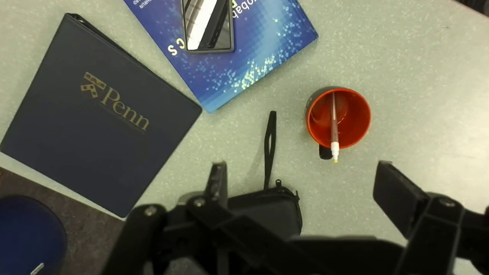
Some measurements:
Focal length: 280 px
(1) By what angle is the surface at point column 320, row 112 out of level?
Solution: 6°.
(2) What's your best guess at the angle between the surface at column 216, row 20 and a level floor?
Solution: 3°.
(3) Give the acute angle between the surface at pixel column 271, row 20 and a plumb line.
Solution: 89°.
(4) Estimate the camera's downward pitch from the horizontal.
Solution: 72°.
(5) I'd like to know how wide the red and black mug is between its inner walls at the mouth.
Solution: 8cm.
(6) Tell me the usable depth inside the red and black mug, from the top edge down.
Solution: 7cm.
